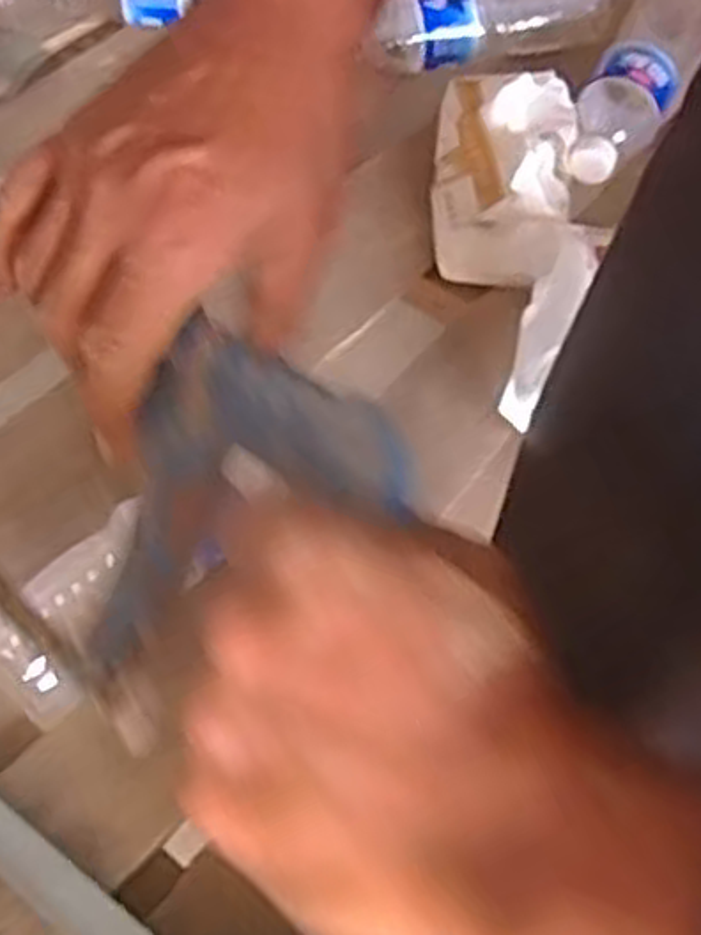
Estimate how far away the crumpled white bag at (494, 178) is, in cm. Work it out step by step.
Opposite edges: (506, 73), (498, 287)
True size ≈ 15.3 cm
Size in pixels = √((506 − 498)² + (287 − 73)²) = 214 px
Focal length ≈ 1130 px
Depth = focal length × true size / size in pixels = 1130 × 15.3 / 214 = 80.8 cm
